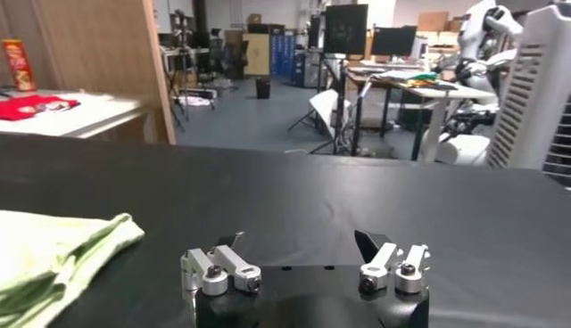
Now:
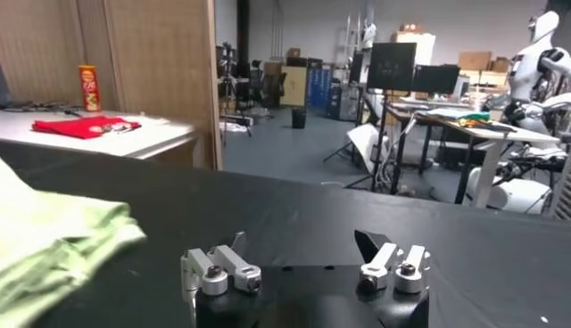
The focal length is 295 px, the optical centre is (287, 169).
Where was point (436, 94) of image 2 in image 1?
[394, 57]
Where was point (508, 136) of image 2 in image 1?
[450, 94]
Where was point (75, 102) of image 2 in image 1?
[5, 81]
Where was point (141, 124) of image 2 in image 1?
[80, 101]
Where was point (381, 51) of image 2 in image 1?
[334, 14]
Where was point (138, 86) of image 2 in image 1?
[77, 61]
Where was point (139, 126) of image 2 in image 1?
[78, 103]
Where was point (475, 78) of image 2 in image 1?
[433, 39]
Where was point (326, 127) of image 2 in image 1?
[291, 96]
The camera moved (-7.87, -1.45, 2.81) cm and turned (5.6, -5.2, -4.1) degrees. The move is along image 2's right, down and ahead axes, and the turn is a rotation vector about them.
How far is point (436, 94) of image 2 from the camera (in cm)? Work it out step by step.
Match in image 1: (394, 57)
Lens distortion: small
With the camera's turn undone = (394, 57) rotated by (-5.6, 5.2, 4.1) degrees = (428, 94)
Parallax in x = 428 - 436 = -8 px, too small to triangulate
Estimated depth ≈ 365.5 cm
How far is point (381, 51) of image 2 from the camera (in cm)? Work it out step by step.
Match in image 1: (334, 14)
Lens distortion: small
With the camera's turn undone = (334, 14) rotated by (-5.6, 5.2, 4.1) degrees = (369, 51)
Parallax in x = 369 - 381 = -12 px
Pixels from centre = 369 - 287 = 82 px
Depth = (focal length * move right - pixels from centre * move ahead) / parallax = (295 * (-7.87) - 82 * 2.81) / (-12) = (-2321.65 - 230.42) / (-12) = -2552.07 / (-12) = 212.7 cm
